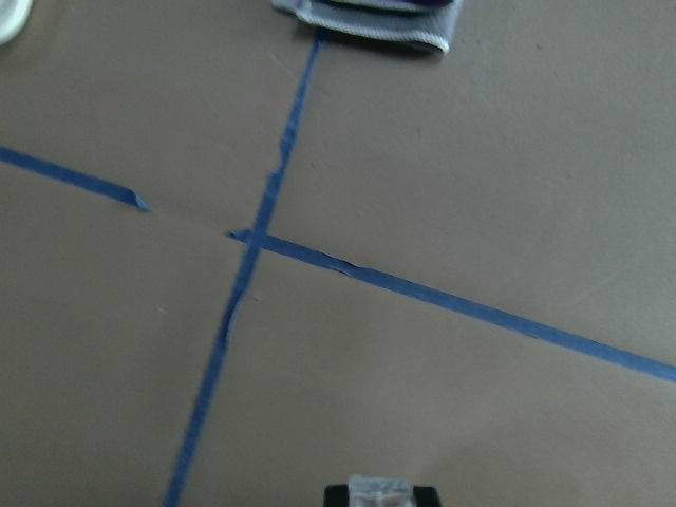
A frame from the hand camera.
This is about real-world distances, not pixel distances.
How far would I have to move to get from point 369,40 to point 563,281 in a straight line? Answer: About 20.4 centimetres.
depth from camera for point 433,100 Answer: About 32.5 centimetres.
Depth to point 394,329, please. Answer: About 31.9 centimetres.
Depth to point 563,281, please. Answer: About 31.7 centimetres.
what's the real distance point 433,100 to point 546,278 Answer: About 13.8 centimetres.
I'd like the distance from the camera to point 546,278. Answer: About 31.8 centimetres.
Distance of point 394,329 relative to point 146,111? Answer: About 22.1 centimetres.
